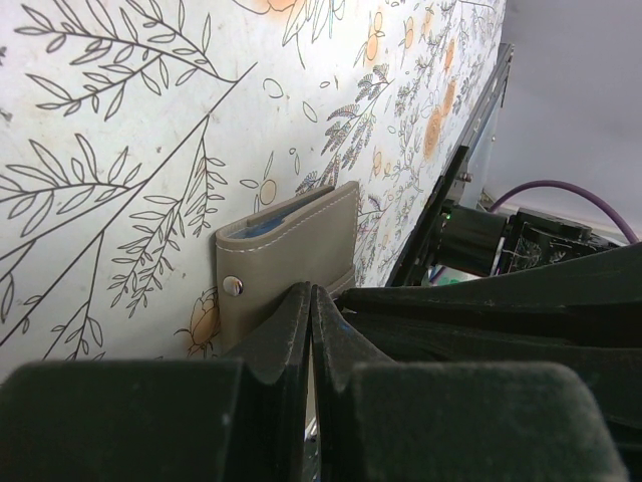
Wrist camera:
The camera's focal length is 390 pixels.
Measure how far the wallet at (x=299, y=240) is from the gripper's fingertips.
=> roughly 24 mm
